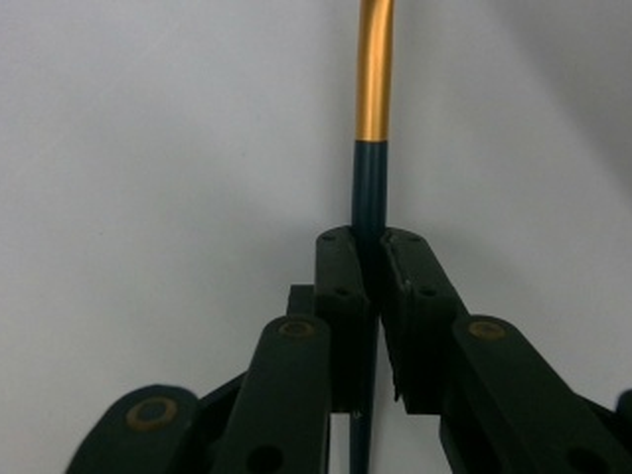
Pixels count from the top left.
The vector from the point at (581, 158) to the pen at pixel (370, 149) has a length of 2.4 in.
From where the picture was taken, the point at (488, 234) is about 4.5 in away.
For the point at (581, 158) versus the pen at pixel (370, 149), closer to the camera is the pen at pixel (370, 149).
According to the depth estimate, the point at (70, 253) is 4.7 in from the camera.
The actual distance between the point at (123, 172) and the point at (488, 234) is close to 3.9 in.
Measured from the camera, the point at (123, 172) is 4.5 in away.
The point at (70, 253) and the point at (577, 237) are 5.4 in apart.
